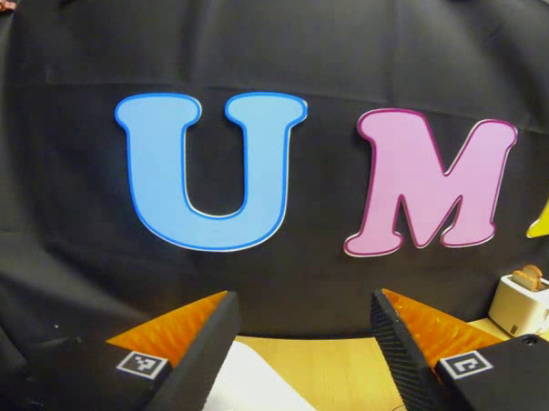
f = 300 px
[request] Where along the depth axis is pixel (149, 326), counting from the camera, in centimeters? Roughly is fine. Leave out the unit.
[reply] 11
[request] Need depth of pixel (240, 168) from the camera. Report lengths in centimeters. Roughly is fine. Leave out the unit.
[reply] 48
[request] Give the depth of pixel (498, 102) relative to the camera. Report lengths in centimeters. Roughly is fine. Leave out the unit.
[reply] 41
